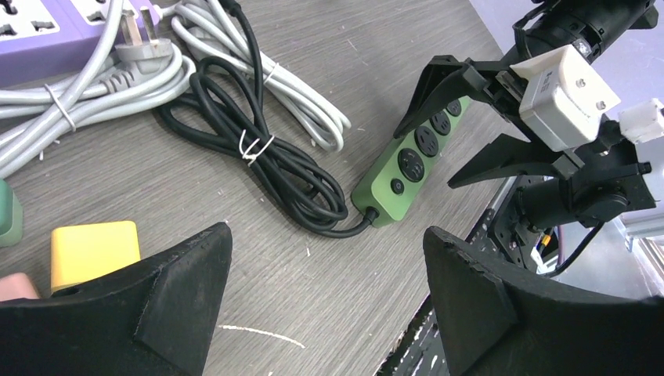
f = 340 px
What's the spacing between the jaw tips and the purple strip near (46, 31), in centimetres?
20.9 cm

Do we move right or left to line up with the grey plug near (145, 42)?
left

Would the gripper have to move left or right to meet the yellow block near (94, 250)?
left

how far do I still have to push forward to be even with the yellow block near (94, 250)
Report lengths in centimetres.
1.0 cm

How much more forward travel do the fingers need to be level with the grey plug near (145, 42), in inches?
5.3 in

